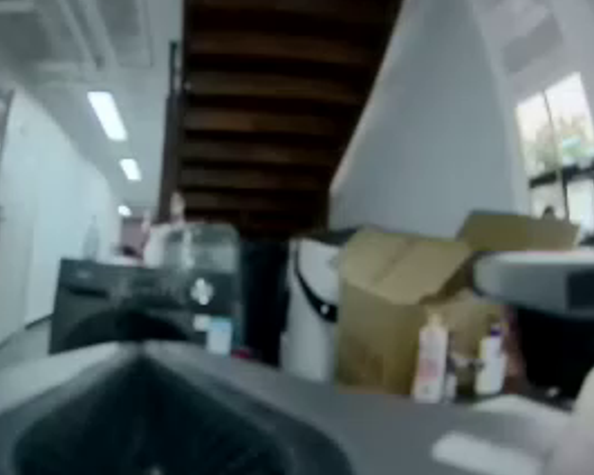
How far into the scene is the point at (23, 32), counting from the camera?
From the lens, the point at (23, 32) is about 156.2 centimetres away.
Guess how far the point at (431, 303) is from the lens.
In this image, the depth of the point at (431, 303) is roughly 102.3 centimetres.
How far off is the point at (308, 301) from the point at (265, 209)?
Taking depth into account, the point at (265, 209) and the point at (308, 301) are 111.5 centimetres apart.
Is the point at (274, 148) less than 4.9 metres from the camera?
Yes.
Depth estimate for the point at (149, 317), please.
From the viewpoint of this photo, the point at (149, 317) is 96.3 centimetres away.
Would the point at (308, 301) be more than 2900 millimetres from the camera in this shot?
No.
